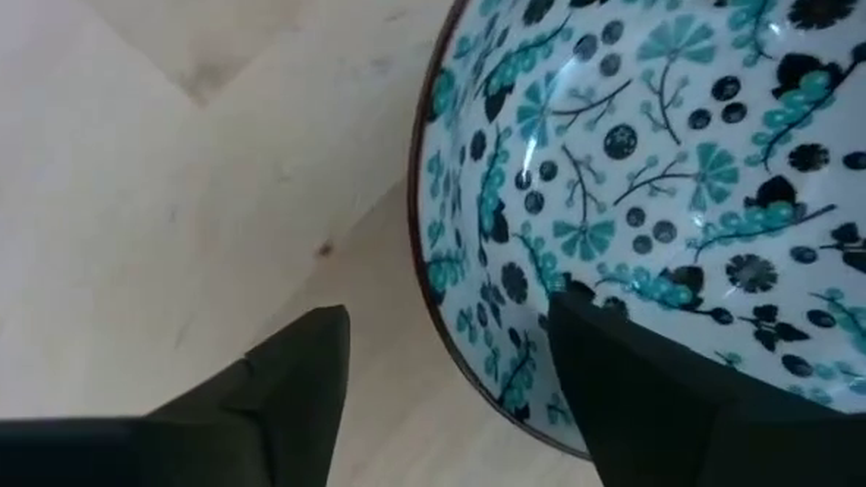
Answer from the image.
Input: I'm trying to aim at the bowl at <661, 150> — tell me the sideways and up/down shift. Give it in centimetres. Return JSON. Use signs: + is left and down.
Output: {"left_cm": -5.7, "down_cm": -3.3}
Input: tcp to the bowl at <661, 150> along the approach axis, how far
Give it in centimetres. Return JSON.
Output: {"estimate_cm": 2.5}
